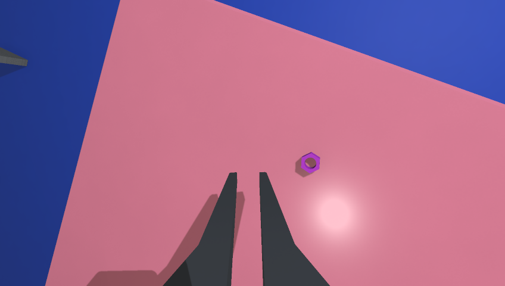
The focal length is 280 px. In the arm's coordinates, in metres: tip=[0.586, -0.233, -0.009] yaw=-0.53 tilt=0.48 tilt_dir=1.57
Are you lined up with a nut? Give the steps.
Nut: pixel (308, 168)
Going straight down, the gripper lands at: (260, 165)
Gap right in the image ≈ 0.027 m
Gap up in the image ≈ 0.001 m
Image right, in the arm's axes = (cos(yaw), sin(yaw)) = (cos(-0.53), sin(-0.53)) = (0.863, -0.506)
Image up, in the arm's axes = (-sin(yaw), cos(yaw)) = (0.506, 0.863)
Move = gap right * image right + gap up * image up = 0.027 * (0.863, -0.506) + 0.001 * (0.506, 0.863) = (0.024, -0.013) m
Goal = tip + move = (0.586, -0.233) + (0.024, -0.013) = (0.610, -0.246) m
Distance to move = sqrt(0.024^2 + (-0.013)^2) = 0.027 m
Lined up (within 0.02 m)? 0.027 >= 0.02, so no
